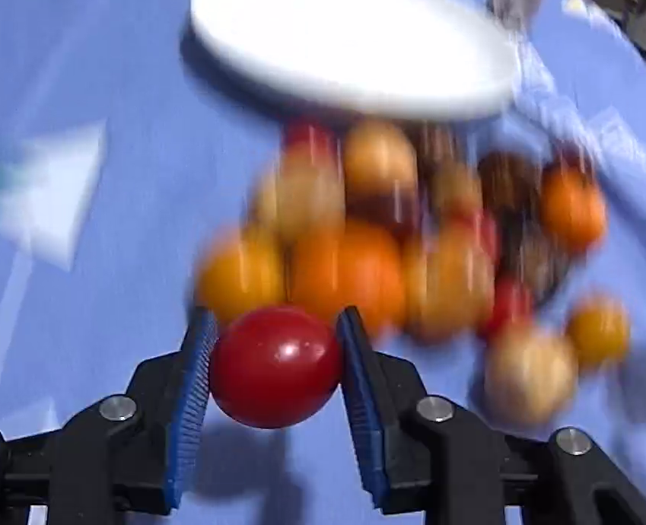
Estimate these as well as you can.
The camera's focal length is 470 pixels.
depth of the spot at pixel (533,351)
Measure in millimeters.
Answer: 175 mm
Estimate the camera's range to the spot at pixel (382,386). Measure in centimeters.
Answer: 8.8 cm
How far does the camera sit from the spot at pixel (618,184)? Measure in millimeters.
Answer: 281 mm
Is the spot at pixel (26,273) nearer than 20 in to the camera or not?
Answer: yes
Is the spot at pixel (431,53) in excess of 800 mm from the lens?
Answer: no
